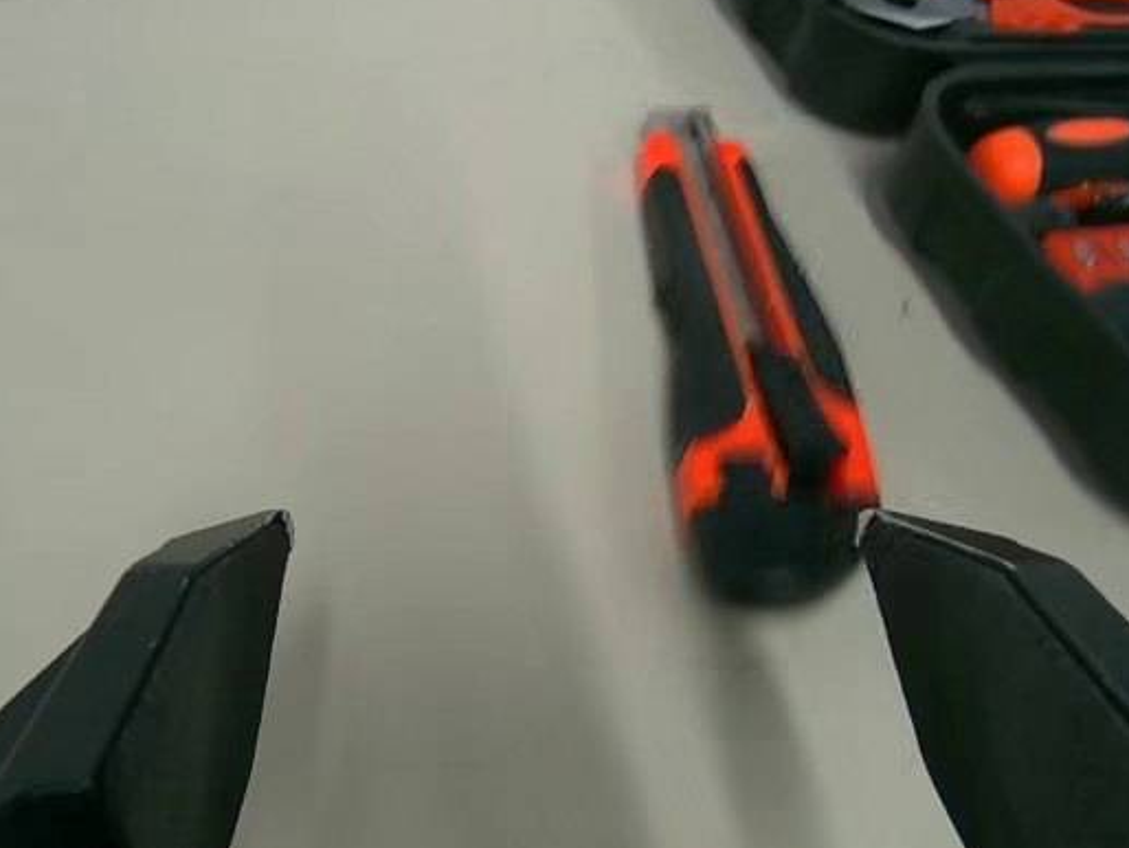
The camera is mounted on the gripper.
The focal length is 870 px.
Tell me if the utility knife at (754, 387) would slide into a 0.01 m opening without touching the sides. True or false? false
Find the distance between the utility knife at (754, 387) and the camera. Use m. 0.153 m
